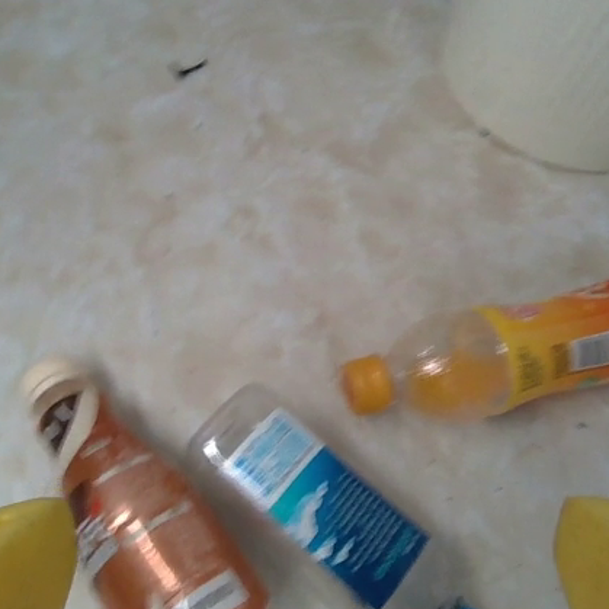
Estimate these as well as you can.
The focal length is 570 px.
By how much should the gripper move forward to bring its tips level with the brown bottle at (146, 539)? -> 9.8 cm
In which direction and by how much should the end effector translate sideways to align with the brown bottle at (146, 539)? -> 6.7 cm left
